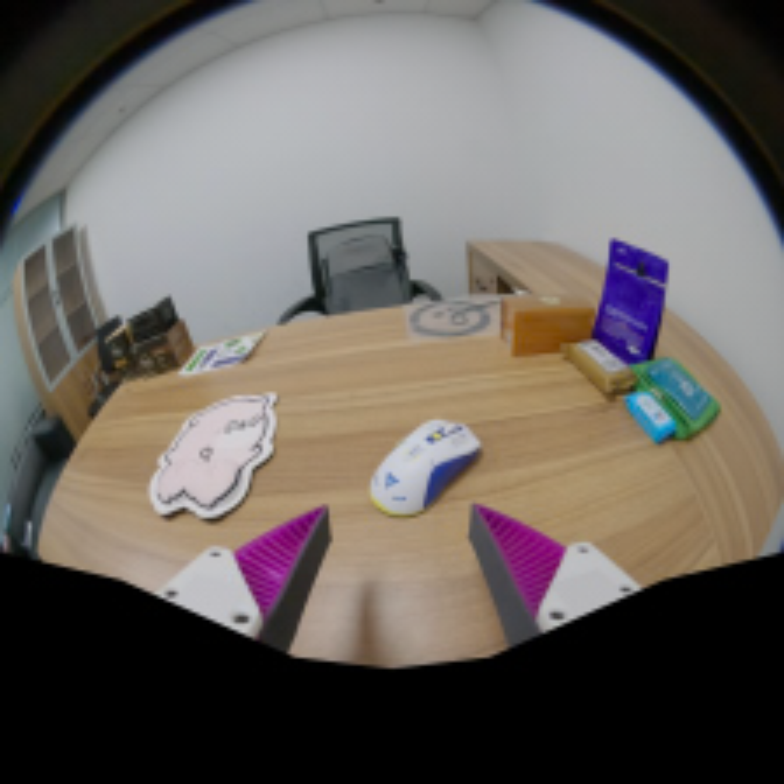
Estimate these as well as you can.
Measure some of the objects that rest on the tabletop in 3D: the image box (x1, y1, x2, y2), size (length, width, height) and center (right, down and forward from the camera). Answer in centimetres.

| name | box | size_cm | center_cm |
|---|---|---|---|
| white computer mouse | [371, 420, 480, 514] | [11.2, 5.2, 3.6] | [3.2, 7.1, 28.2] |

